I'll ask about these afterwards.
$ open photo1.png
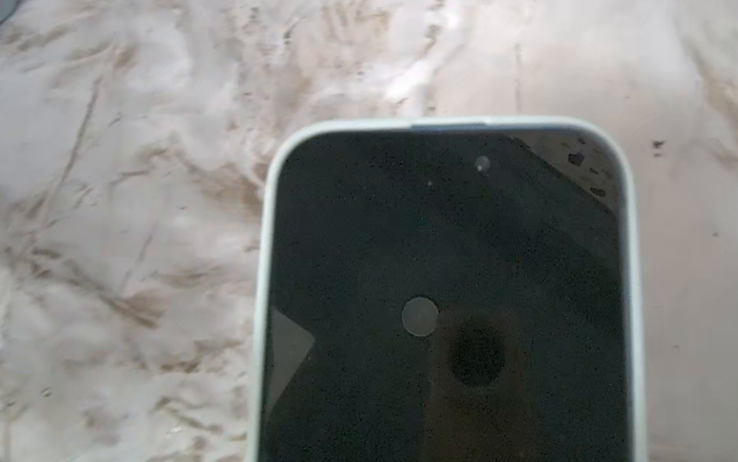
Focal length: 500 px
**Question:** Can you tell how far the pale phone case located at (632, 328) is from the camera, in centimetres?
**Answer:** 8.5

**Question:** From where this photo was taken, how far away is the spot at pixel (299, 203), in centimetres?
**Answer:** 10.2

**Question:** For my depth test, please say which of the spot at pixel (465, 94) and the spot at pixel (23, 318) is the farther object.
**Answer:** spot at pixel (23, 318)

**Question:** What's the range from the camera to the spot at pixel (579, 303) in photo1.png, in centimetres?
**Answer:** 8.7

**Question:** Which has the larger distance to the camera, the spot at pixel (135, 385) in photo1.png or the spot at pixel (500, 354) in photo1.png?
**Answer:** spot at pixel (135, 385) in photo1.png

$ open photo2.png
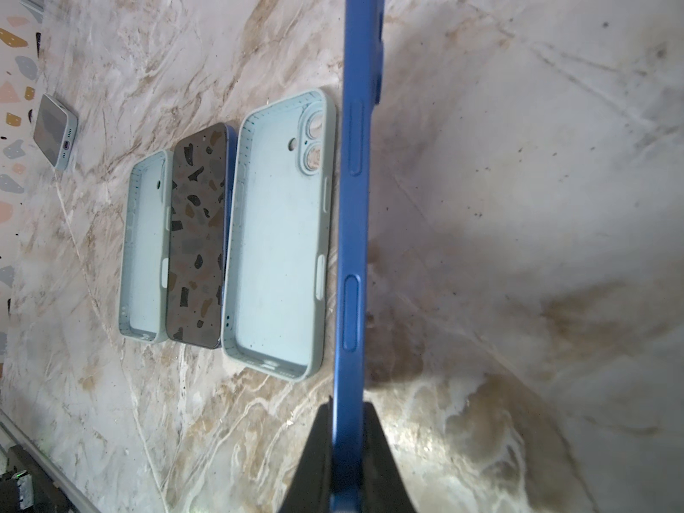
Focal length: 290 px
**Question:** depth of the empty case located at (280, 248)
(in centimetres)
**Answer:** 17.4

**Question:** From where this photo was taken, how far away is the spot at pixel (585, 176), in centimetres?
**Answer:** 10.1

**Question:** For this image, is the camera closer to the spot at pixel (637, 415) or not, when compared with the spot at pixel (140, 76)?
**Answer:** yes

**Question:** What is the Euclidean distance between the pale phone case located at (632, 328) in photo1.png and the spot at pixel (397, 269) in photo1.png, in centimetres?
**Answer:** 4.5

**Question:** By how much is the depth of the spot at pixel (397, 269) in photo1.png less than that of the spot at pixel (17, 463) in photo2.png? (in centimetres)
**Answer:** 28.4

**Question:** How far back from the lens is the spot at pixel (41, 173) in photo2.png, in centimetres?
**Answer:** 47.5

